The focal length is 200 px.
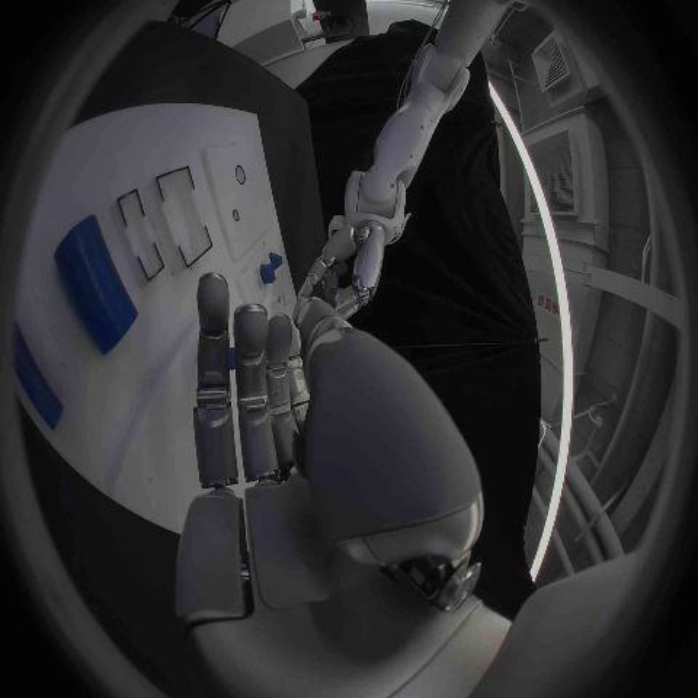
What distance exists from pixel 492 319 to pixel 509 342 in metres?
0.145

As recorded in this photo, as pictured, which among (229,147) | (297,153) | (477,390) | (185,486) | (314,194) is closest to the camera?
(185,486)

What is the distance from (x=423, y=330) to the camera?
0.930m

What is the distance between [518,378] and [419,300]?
24.61 inches

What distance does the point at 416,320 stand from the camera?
3.042 ft

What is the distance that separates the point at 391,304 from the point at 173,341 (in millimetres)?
902

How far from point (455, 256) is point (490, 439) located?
73.6cm

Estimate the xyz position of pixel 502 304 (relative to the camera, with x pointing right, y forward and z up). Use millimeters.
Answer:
(878, 864, 194)

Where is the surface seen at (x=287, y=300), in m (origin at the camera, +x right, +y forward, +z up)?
(-0.111, 0.379, 0.077)

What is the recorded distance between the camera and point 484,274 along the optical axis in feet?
2.830

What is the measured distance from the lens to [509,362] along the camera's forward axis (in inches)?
31.61

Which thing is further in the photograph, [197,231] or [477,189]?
[477,189]

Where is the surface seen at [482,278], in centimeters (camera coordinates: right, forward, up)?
(73.7, 86.5, 29.7)

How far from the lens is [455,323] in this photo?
904 millimetres

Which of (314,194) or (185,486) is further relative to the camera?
(314,194)

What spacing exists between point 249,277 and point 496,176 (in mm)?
1477

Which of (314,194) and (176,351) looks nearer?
(176,351)

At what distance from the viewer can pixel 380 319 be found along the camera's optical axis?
94.8cm

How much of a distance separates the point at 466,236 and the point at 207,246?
112.4 cm

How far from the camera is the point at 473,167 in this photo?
0.828 metres

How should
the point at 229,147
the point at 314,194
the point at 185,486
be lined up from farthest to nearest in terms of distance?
the point at 314,194
the point at 229,147
the point at 185,486

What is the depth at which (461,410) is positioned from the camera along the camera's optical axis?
2.691 ft

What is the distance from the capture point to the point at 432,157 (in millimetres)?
829
